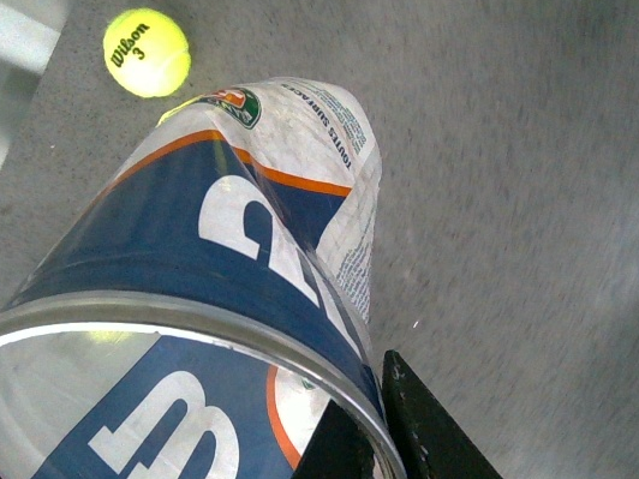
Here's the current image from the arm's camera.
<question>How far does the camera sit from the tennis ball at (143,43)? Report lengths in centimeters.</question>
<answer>Depth: 37.8 cm.</answer>
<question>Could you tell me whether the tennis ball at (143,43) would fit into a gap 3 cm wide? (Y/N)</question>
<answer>N.</answer>
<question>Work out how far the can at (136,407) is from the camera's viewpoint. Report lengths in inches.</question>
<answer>The can at (136,407) sits about 4.5 in away.</answer>
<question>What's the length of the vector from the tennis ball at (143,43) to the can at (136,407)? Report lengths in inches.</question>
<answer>About 13.9 in apart.</answer>
